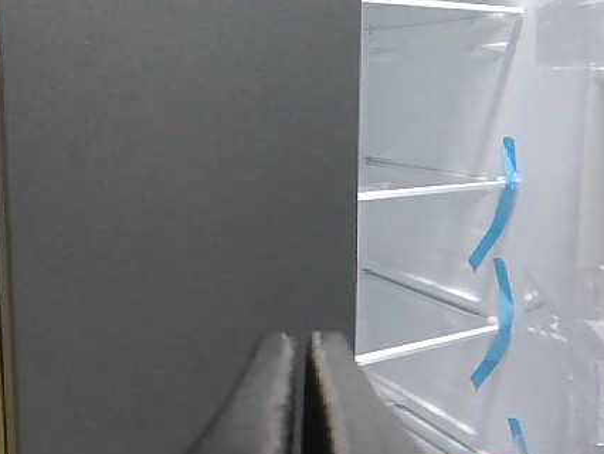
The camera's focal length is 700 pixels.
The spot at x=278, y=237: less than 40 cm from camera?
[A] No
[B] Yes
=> [A]
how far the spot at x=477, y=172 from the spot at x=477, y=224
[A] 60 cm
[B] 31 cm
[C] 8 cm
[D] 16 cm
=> [C]
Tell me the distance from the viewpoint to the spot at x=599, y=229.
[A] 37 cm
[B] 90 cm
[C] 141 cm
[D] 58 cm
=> [B]
